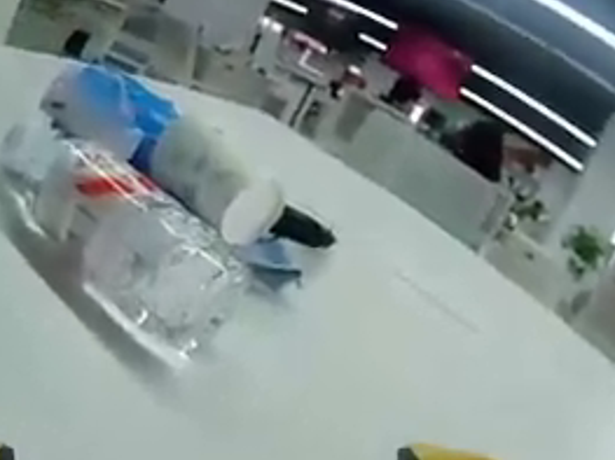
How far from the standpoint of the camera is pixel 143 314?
0.219m

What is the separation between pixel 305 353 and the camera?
303 mm

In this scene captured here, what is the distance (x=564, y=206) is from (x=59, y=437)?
542.8 cm

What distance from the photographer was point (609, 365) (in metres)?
0.965

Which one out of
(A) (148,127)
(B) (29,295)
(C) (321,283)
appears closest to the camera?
(B) (29,295)

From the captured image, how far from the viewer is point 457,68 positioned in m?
3.619

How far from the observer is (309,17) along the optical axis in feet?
14.358

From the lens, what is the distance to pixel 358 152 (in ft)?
4.995

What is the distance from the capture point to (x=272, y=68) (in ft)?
14.533

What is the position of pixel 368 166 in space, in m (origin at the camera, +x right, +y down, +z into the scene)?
(0.192, -0.193, 1.522)

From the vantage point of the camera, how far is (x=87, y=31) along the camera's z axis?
385.3 cm

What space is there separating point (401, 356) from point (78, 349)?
0.847ft

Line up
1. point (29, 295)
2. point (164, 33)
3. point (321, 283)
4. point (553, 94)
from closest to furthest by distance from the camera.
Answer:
point (29, 295) < point (321, 283) < point (164, 33) < point (553, 94)

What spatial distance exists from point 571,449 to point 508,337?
22.9 centimetres

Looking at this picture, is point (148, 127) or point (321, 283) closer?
point (148, 127)

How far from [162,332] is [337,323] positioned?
172 mm

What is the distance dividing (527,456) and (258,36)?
4606 mm

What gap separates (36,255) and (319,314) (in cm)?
20.8

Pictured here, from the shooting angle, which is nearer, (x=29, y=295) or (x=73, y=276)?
(x=29, y=295)

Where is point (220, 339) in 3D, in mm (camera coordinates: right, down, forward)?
(-46, 61, 265)

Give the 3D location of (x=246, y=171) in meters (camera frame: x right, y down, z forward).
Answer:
(-0.040, -0.039, 0.326)

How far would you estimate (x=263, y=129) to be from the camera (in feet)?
3.513

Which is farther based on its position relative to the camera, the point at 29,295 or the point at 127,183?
the point at 127,183
